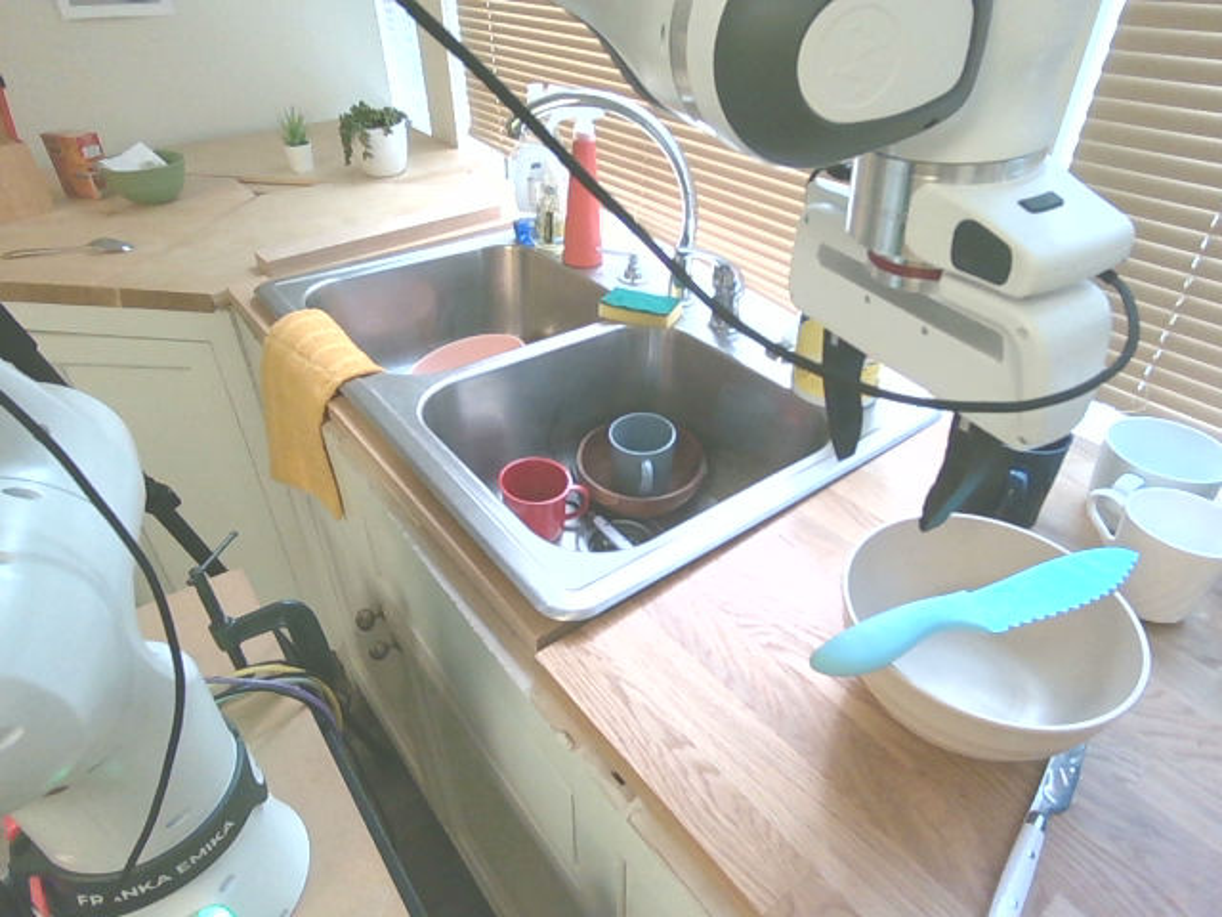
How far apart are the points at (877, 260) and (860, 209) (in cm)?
3.1
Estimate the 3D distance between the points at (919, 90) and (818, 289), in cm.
18.9
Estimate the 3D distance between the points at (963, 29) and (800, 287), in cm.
21.4
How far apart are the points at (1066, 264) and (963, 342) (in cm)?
6.8
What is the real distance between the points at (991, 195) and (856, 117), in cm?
8.8
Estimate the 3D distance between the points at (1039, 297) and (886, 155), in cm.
9.3
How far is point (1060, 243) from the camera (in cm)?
31.1
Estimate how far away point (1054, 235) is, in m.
0.31
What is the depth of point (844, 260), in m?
0.44
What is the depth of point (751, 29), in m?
0.27
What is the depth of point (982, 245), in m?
0.33
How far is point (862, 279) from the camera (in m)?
0.43
